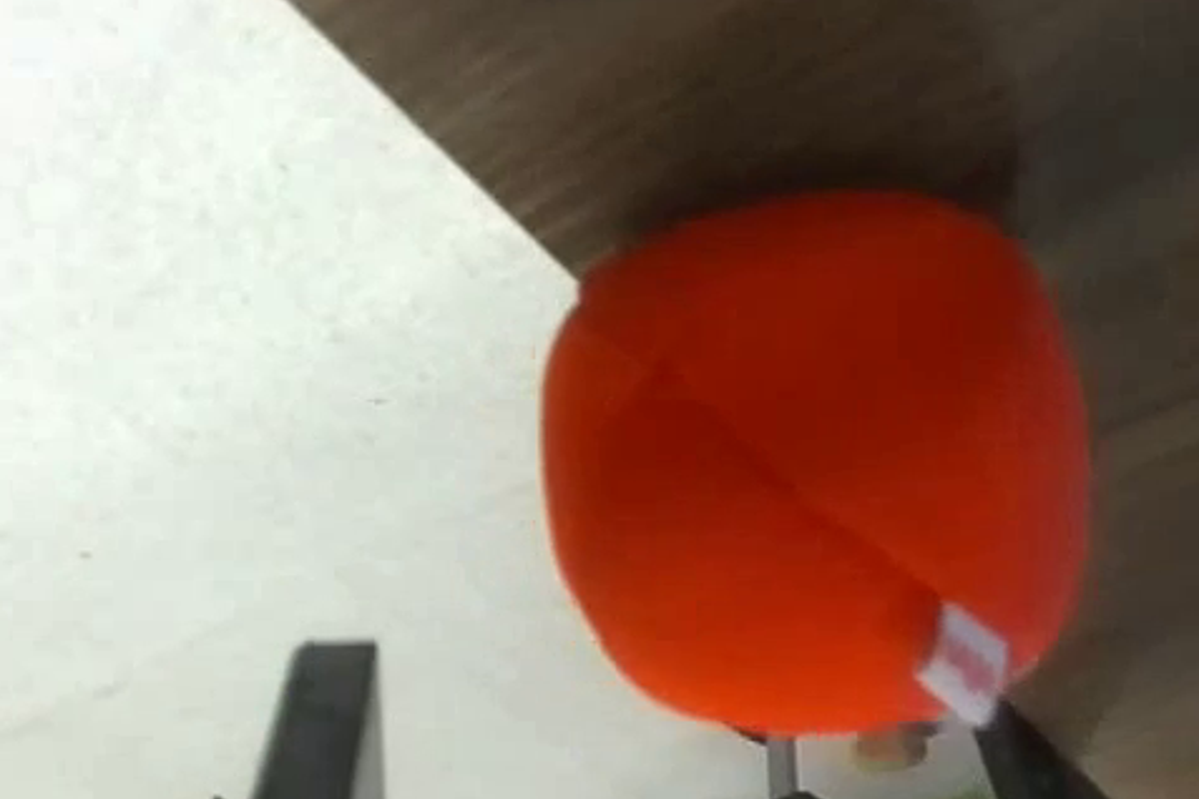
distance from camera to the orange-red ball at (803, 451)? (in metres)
0.153 metres or so.

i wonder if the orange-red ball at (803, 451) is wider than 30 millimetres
yes

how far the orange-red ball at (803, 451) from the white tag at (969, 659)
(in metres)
Best guess: 0.023 metres.

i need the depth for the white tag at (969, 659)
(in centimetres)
Depth: 15.7 centimetres.

